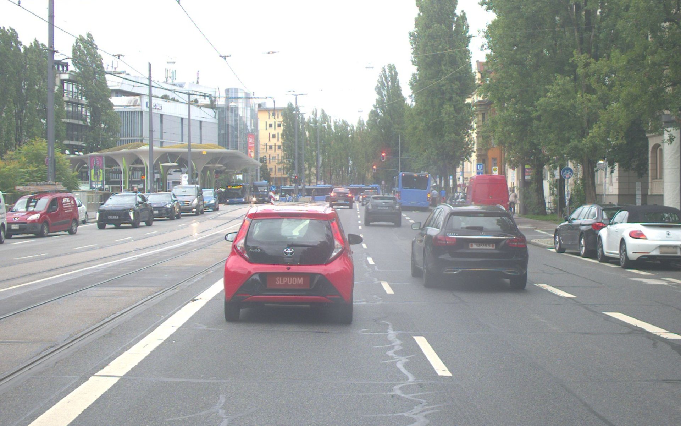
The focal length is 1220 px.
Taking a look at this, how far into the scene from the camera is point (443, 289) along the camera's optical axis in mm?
20418

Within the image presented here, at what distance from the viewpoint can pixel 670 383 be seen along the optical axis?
10.4 meters

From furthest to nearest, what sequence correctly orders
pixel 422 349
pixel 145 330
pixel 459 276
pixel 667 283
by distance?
pixel 667 283 > pixel 459 276 > pixel 145 330 > pixel 422 349

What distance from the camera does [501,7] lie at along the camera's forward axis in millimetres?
69848

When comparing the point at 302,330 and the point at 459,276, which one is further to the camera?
the point at 459,276

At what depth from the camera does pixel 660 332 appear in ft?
47.9

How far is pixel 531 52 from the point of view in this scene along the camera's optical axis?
6221cm

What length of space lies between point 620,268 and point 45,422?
2221 centimetres

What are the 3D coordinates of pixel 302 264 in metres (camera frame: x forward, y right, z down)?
(14.37, -0.42, 0.66)

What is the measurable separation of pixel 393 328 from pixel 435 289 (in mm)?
6249

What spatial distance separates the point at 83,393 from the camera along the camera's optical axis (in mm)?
9426

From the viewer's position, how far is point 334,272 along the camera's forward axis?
14.4m

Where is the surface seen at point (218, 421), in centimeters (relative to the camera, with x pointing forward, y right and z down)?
(841, -83, 146)

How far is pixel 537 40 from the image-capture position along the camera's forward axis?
62285mm

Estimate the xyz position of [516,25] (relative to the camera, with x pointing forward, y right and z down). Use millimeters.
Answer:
(64031, 9406, -9564)

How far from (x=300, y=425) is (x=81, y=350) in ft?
15.2

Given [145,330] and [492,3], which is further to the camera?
[492,3]

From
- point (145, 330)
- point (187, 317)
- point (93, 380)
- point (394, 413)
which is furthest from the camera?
point (187, 317)

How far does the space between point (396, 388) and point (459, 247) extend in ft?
33.0

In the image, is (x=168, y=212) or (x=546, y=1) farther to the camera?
(x=168, y=212)

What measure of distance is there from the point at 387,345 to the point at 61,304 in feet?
20.1

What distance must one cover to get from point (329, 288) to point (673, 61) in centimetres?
2809

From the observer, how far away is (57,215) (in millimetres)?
48259
